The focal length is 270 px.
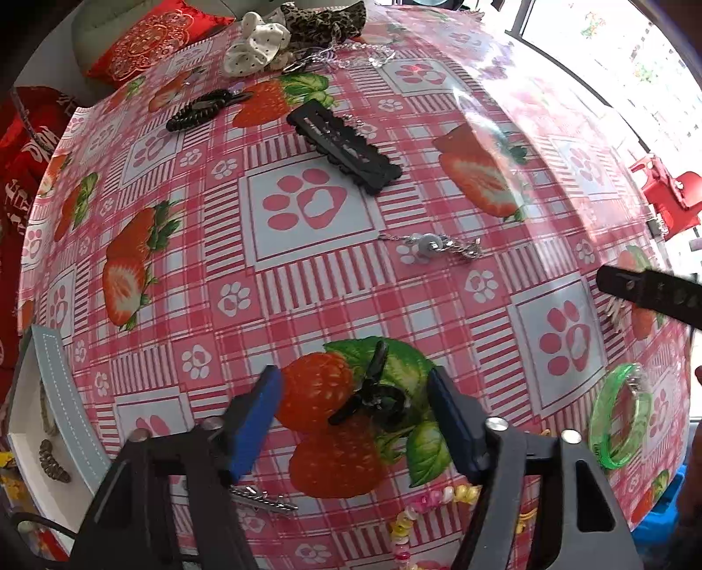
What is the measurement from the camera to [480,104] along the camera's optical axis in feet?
0.551

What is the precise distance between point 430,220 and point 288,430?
13.2 centimetres

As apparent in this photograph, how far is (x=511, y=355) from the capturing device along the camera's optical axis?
4.85 inches

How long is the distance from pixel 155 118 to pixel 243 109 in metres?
0.128

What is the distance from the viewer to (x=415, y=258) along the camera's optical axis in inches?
5.36

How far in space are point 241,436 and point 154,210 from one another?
17.1cm

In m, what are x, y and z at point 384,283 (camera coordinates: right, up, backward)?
(0.015, 0.008, -0.133)

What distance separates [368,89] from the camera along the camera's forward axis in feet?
0.563

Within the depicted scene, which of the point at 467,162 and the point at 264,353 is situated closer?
the point at 264,353

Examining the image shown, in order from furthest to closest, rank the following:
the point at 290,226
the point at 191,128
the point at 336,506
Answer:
the point at 191,128 > the point at 290,226 > the point at 336,506

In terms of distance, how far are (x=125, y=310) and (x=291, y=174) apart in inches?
5.61

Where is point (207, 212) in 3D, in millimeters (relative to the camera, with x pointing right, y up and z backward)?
(-91, 54, -145)

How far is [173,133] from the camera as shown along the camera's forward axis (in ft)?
0.551

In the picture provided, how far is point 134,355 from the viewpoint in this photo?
4.93 inches

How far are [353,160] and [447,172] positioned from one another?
59 mm

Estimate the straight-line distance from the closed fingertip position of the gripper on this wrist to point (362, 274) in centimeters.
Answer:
4.8

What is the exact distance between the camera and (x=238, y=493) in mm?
105

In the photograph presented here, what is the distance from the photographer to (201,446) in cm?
6.2

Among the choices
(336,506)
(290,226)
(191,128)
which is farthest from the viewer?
(191,128)

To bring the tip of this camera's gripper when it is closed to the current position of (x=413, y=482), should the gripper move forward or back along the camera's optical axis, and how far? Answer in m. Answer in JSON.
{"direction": "back", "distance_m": 0.021}

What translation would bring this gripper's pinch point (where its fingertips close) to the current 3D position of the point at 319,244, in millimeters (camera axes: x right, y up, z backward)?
(-18, 64, -8)

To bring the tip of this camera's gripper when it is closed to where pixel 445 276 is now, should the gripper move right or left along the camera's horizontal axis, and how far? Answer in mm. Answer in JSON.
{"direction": "right", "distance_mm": 47}

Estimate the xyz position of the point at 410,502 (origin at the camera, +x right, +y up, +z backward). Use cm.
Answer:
(2.9, -10.3, -10.7)

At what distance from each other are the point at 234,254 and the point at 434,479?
0.159 meters

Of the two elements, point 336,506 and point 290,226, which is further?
point 290,226

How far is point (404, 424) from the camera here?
11.7cm
